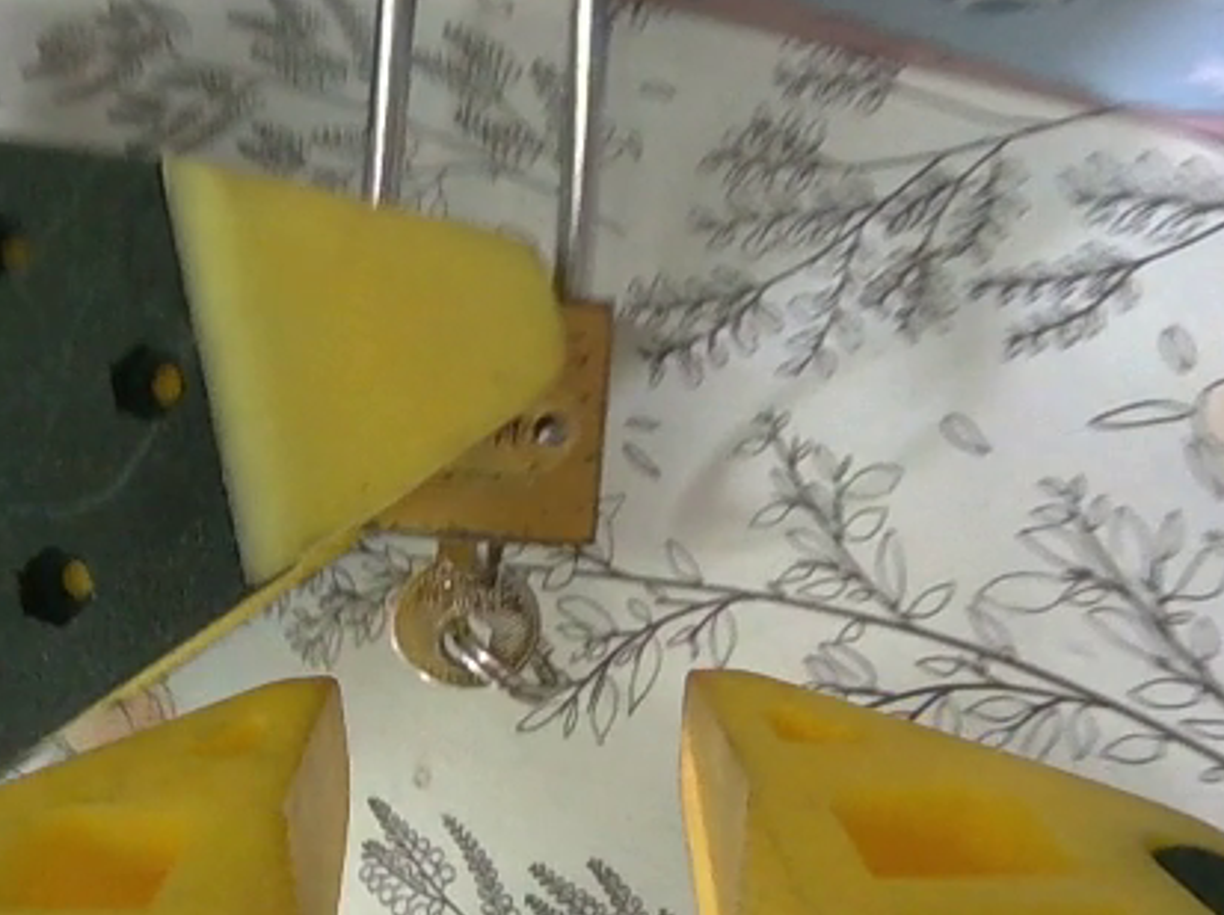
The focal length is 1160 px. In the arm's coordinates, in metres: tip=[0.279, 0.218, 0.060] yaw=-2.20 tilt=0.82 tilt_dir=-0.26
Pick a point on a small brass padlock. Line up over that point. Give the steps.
Small brass padlock: at (546, 448)
Going straight down, the gripper lands at: (657, 709)
Offset right in the image ≈ -0.002 m
Offset up in the image ≈ 0.025 m
Image right, in the arm's axes = (cos(yaw), sin(yaw)) = (cos(-2.20), sin(-2.20)) = (-0.589, -0.808)
Image up, in the arm's axes = (-sin(yaw), cos(yaw)) = (0.808, -0.589)
Move = offset right · image right + offset up · image up = -0.002 · (-0.589, -0.808) + 0.025 · (0.808, -0.589) = (0.021, -0.013) m
New position = tip + move = (0.279, 0.218) + (0.021, -0.013) = (0.300, 0.205) m
Length of the move = √(0.021² + (-0.013)²) = 0.025 m
Lined up to begin with (within 0.02 m)? 0.025 ≥ 0.02, so no
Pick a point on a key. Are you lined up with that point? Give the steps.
Key: at (472, 626)
Going straight down, the gripper lands at: (657, 709)
Offset right in the image ≈ -0.020 m
Offset up in the image ≈ 0.010 m
Image right, in the arm's axes = (cos(yaw), sin(yaw)) = (cos(-2.20), sin(-2.20)) = (-0.589, -0.808)
Image up, in the arm's axes = (-sin(yaw), cos(yaw)) = (0.808, -0.589)
Move = offset right · image right + offset up · image up = -0.020 · (-0.589, -0.808) + 0.010 · (0.808, -0.589) = (0.020, 0.010) m
New position = tip + move = (0.279, 0.218) + (0.020, 0.010) = (0.299, 0.228) m
Length of the move = √(0.020² + 0.010²) = 0.022 m
Lined up (within 0.02 m)? 0.022 ≥ 0.02, so no
